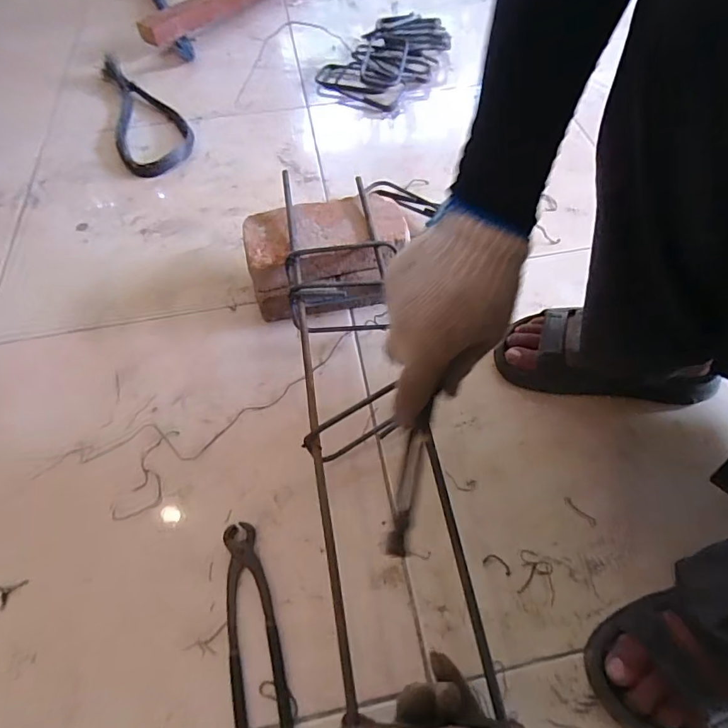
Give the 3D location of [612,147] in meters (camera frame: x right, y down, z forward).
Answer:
(0.190, -0.163, 0.349)

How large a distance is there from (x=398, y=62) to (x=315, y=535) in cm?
99.1

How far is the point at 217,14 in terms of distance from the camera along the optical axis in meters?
1.162

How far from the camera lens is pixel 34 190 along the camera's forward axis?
0.867 metres

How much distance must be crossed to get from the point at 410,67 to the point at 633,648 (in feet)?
3.614

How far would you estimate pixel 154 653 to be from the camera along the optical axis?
1.477 feet

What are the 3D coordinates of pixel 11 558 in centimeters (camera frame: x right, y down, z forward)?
(-36.7, 20.4, 50.7)

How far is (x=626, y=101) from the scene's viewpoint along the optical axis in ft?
1.068

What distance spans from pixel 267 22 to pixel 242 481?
1200mm

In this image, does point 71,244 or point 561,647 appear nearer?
point 561,647

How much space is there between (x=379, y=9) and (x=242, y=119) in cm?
62.2

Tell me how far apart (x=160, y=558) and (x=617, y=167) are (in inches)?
22.11

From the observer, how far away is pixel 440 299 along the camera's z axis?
0.326m

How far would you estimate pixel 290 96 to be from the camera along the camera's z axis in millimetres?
1018

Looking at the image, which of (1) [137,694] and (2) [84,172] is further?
(2) [84,172]

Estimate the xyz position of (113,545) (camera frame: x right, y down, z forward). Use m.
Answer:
(-0.263, 0.193, 0.506)

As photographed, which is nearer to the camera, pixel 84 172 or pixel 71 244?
pixel 71 244

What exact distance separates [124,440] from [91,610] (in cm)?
18.2

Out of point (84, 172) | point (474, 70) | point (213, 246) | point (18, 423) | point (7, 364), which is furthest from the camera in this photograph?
point (474, 70)

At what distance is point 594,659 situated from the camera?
1.326 ft

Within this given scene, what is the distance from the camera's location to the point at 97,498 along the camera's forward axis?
533 millimetres

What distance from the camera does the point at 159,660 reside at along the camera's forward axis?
0.447 meters

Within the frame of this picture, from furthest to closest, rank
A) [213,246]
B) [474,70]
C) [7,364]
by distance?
[474,70] → [213,246] → [7,364]
